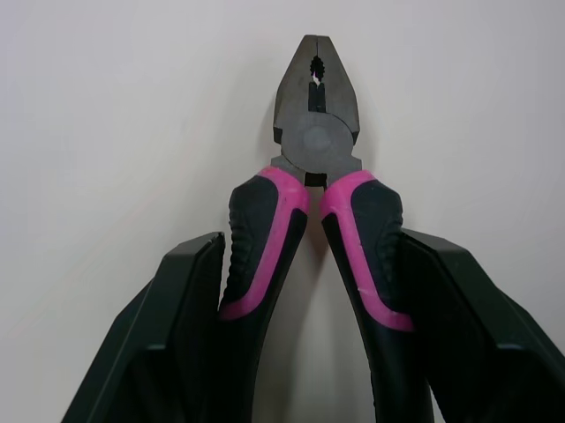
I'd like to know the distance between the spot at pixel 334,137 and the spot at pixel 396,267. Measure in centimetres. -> 4
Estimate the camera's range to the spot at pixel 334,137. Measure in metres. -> 0.11
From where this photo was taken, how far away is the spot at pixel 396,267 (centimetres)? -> 8
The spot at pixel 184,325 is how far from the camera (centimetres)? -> 6
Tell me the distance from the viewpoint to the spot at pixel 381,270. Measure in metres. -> 0.08
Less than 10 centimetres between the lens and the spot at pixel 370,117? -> no
